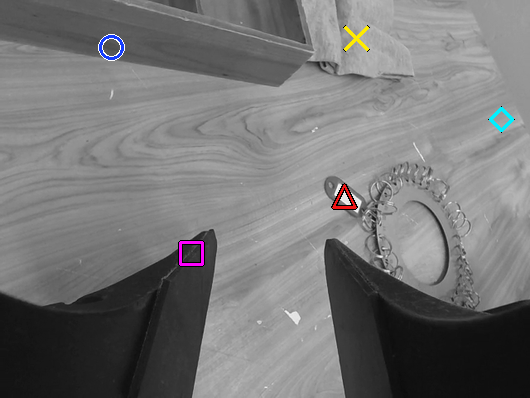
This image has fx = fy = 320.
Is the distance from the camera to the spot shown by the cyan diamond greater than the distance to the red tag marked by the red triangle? Yes
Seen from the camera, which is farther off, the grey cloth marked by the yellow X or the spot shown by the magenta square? The grey cloth marked by the yellow X
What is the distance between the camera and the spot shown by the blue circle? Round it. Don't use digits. Twenty centimetres
